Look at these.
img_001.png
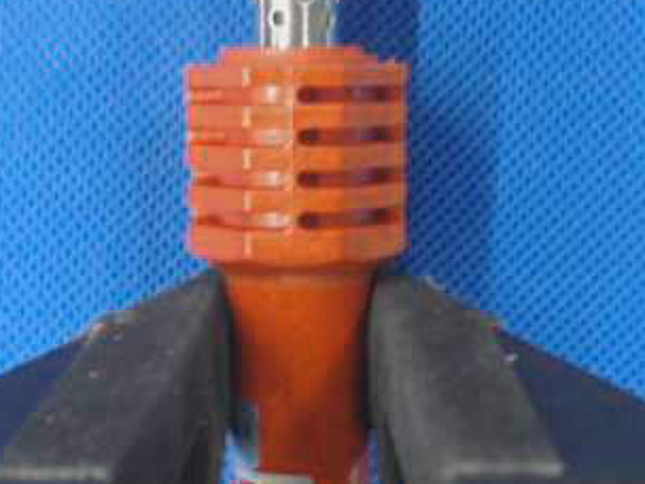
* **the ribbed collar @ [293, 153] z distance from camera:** 14.7 cm
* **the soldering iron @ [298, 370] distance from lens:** 15.2 cm
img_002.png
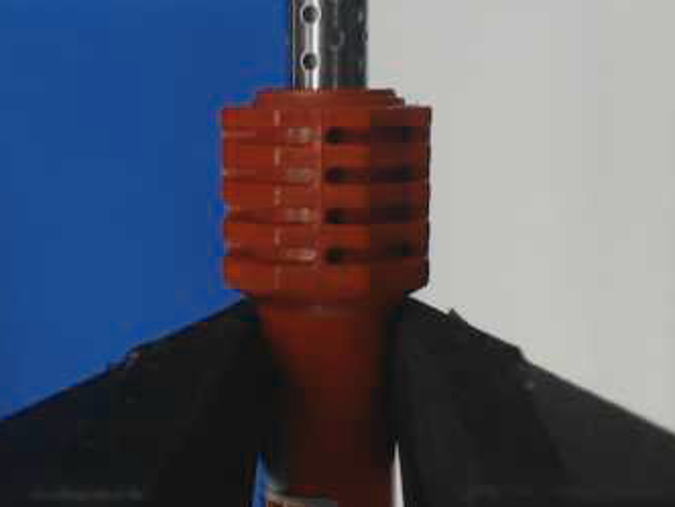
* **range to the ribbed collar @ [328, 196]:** 14.7 cm
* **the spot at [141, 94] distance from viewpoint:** 32.8 cm
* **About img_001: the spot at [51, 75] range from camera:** 16.4 cm
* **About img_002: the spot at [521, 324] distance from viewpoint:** 34.5 cm
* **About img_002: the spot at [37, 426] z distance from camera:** 10.1 cm
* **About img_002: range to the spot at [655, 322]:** 35.1 cm
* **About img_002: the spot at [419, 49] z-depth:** 33.2 cm
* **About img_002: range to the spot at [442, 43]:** 33.2 cm
